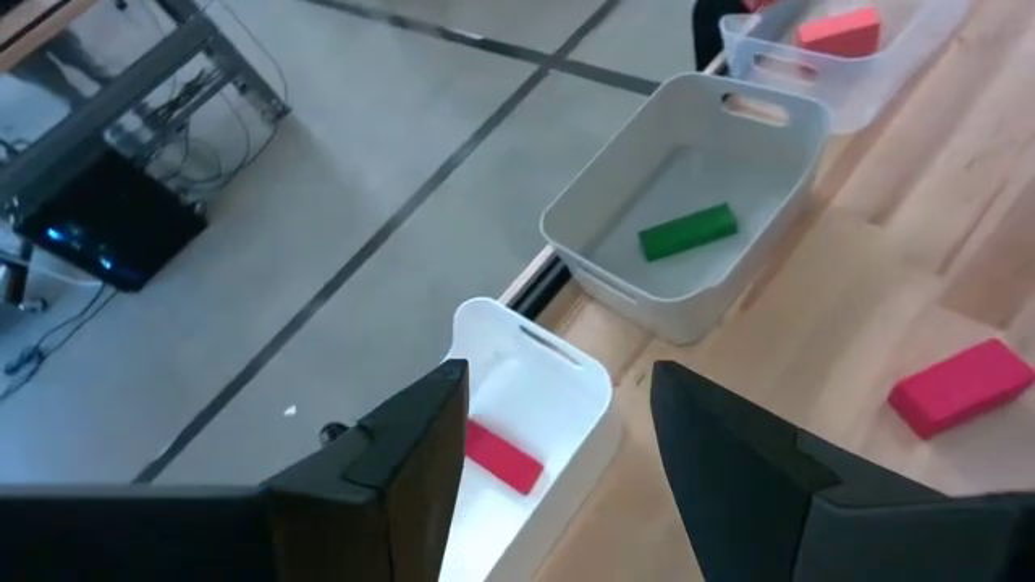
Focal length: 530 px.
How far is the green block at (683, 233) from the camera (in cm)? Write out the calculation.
Actual size ≈ 7.8 cm
Edges: (640, 248), (735, 216)
Size in the image = √((735 − 640)² + (248 − 216)²) = 100 px
Depth = focal length × actual size / size in the image = 530 × 7.8 / 100 = 41.3 cm
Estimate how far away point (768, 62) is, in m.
0.435
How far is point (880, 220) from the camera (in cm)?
38.9
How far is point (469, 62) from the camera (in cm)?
242.0
